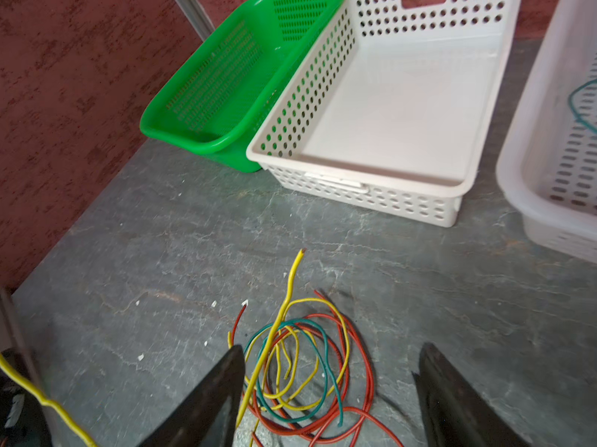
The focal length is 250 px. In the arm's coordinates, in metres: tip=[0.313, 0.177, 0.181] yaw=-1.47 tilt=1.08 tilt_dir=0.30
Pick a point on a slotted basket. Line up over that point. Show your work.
Slotted basket: pixel (370, 135)
Where the gripper would land: (390, 383)
Error right in the image: about 0.009 m, after correcting for the viewing angle (in raw pixels, the point is left of the landing spot)
Error up in the image: about 0.285 m
Image right, in the arm's axes = (cos(yaw), sin(yaw)) = (cos(-1.47), sin(-1.47)) = (0.101, -0.995)
Image up, in the arm's axes = (-sin(yaw), cos(yaw)) = (0.995, 0.101)
Move = error right * image right + error up * image up = 0.009 * (0.101, -0.995) + 0.285 * (0.995, 0.101) = (0.284, 0.020) m
Target = tip + move = (0.313, 0.177) + (0.284, 0.020) = (0.597, 0.197) m
Length of the move = sqrt(0.284^2 + 0.020^2) = 0.285 m
Lined up to begin with (within 0.02 m)? 0.285 >= 0.02, so no
